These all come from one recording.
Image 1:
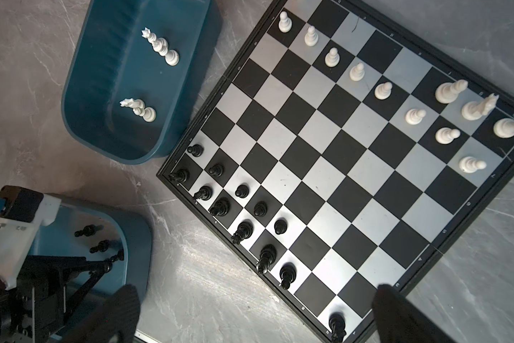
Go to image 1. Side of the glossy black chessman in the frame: right.
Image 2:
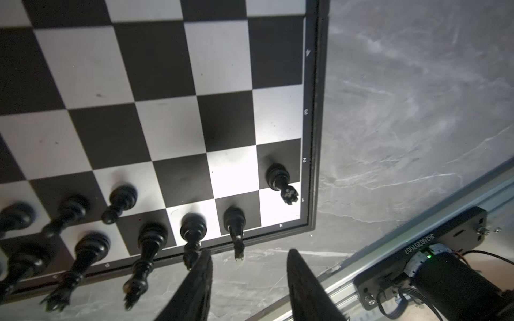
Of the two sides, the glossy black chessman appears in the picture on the left.
